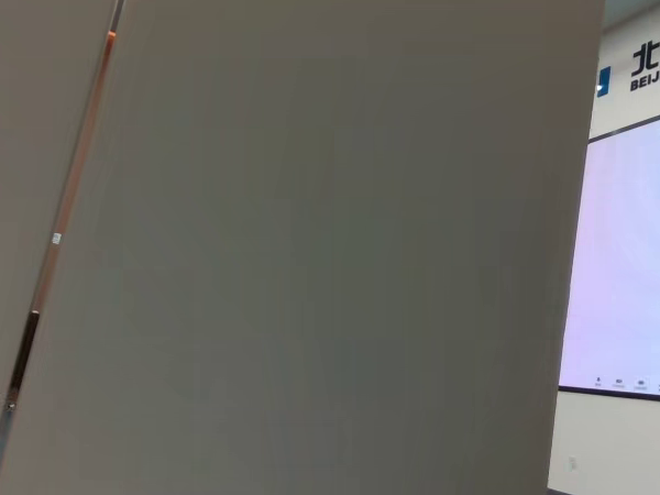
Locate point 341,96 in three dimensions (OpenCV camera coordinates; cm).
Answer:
(0.8, -10.6, 46.7)

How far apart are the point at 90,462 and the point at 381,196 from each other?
9.98 inches

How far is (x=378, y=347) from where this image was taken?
18.54 inches

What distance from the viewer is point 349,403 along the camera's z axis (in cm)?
46.0

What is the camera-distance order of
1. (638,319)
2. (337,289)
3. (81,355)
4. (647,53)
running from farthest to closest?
(647,53), (638,319), (337,289), (81,355)

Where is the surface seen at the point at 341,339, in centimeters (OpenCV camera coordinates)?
(0.8, 6.4, 46.0)

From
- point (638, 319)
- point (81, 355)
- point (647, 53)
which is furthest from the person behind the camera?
point (647, 53)

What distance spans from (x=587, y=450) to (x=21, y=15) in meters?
5.854

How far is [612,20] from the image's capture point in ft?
21.640

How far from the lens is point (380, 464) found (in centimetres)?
46.9

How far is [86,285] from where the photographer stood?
0.401m

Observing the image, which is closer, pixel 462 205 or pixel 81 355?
pixel 81 355

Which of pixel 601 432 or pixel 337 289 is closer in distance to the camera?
pixel 337 289

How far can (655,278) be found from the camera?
516.6cm

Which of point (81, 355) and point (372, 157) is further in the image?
point (372, 157)

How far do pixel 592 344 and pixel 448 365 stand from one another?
552.8cm

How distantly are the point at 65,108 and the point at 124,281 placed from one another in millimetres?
108

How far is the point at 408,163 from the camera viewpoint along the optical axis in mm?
485

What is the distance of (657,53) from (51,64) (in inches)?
259.05

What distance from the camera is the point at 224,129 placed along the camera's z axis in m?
0.436

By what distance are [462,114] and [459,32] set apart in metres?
0.062

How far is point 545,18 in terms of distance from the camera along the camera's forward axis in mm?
543

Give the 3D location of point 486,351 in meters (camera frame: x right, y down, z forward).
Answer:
(0.120, 0.080, 0.510)
